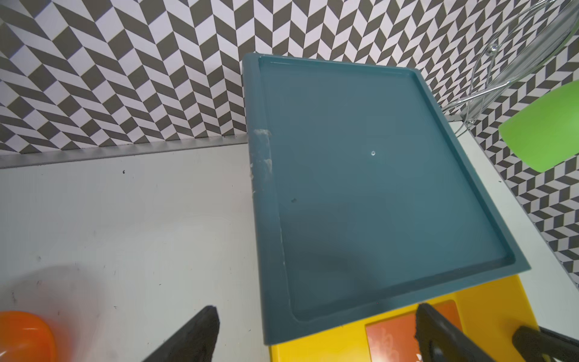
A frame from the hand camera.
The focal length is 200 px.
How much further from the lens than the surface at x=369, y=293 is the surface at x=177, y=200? Around 23 cm.
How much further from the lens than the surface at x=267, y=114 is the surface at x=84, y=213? Around 15 cm.
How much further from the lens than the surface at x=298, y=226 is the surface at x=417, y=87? Around 9 cm.
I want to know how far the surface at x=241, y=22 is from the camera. Around 28 cm.
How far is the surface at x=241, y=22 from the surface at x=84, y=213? Around 36 cm.
